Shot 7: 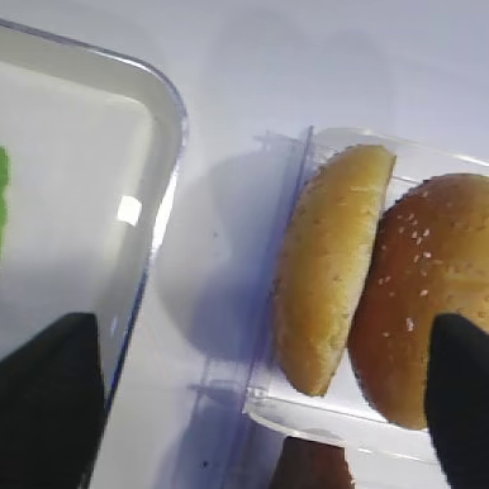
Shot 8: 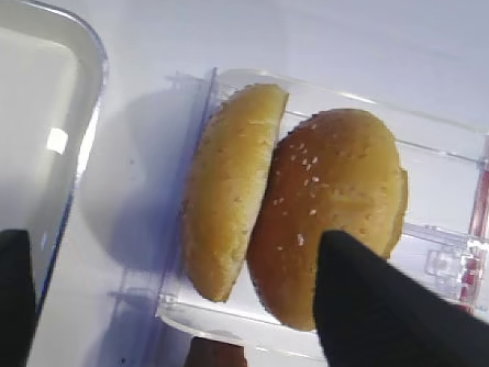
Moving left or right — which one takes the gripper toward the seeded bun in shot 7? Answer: right
